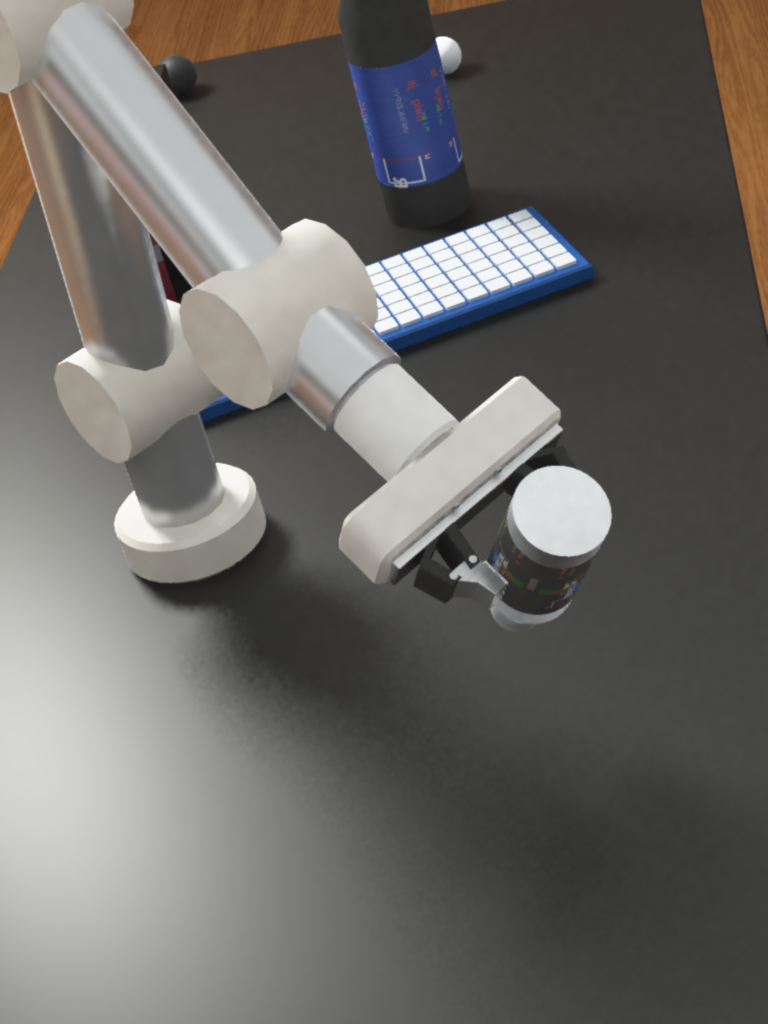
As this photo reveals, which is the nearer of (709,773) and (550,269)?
(709,773)

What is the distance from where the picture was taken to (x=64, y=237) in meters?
1.245

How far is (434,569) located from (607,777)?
16.1cm

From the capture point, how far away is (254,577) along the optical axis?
1369 mm

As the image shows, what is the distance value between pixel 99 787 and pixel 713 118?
0.888m

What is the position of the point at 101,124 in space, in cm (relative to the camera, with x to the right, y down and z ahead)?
(-16.0, -22.0, 114.1)

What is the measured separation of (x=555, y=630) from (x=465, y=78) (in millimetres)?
883

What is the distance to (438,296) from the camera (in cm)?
159.5

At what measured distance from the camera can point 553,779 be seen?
3.743 ft

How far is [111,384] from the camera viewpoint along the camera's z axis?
1.294 meters

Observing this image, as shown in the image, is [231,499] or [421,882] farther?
[231,499]

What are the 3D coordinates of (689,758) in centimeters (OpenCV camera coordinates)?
(17.1, 13.8, 113.0)

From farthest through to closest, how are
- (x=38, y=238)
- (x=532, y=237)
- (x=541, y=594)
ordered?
1. (x=38, y=238)
2. (x=532, y=237)
3. (x=541, y=594)

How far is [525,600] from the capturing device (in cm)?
109.4

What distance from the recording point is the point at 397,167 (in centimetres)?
170.7

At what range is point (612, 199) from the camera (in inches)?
66.88

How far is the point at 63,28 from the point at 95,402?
0.266 metres
